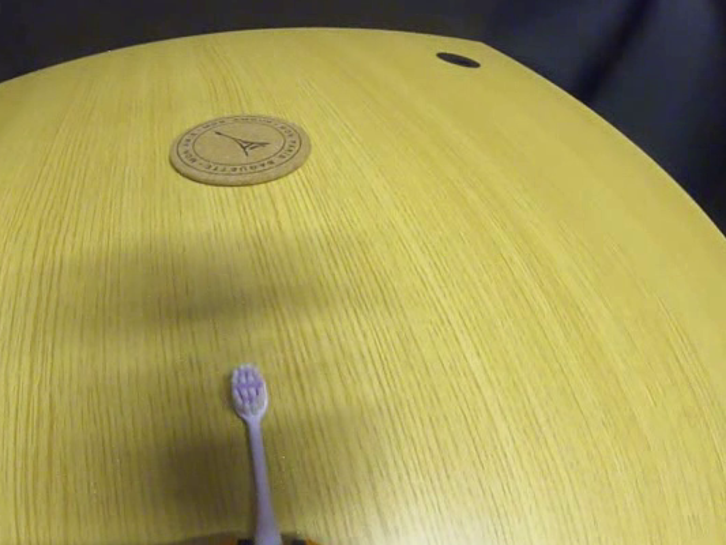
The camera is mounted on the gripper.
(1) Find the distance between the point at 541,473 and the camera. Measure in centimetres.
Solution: It's roughly 16.3 centimetres from the lens.
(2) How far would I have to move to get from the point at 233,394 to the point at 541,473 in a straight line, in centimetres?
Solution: Close to 13.9 centimetres.
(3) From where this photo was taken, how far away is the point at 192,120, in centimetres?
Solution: 30.0 centimetres, roughly.
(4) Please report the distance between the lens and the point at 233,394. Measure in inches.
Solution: Maybe 6.3 inches.
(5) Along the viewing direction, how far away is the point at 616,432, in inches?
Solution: Estimated at 7.2 inches.
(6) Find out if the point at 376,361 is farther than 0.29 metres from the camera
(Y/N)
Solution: N
